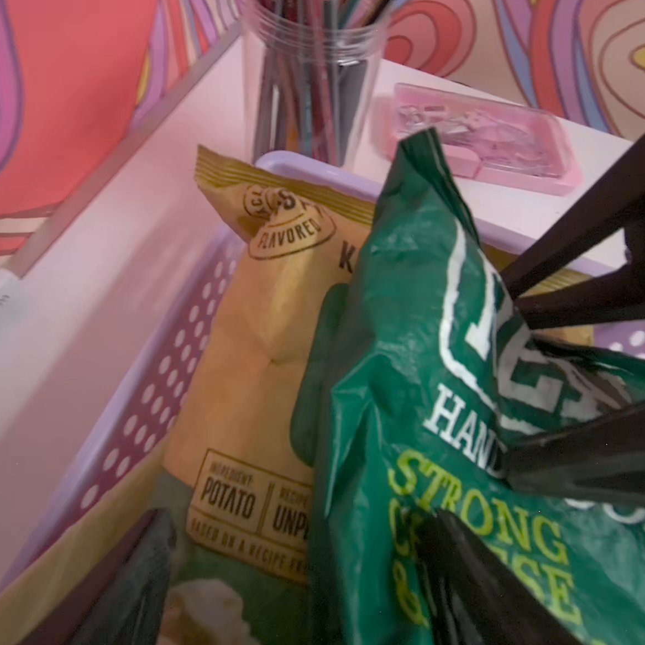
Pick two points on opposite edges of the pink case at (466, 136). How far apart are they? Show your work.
Real size ~ 20.1 cm
Edge pixels: (382, 120), (573, 157)
Size in pixels = sqrt((573 - 382)**2 + (157 - 120)**2) = 195 px
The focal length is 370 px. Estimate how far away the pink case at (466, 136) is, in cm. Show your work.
Distance from the camera = focal length * real size / size in pixels = 370 * 20.1 / 195 = 38.1 cm
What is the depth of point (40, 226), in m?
0.311
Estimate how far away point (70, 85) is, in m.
0.305
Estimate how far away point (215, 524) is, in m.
0.100
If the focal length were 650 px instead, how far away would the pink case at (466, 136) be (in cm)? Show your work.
Distance from the camera = focal length * real size / size in pixels = 650 * 20.1 / 195 = 67.0 cm
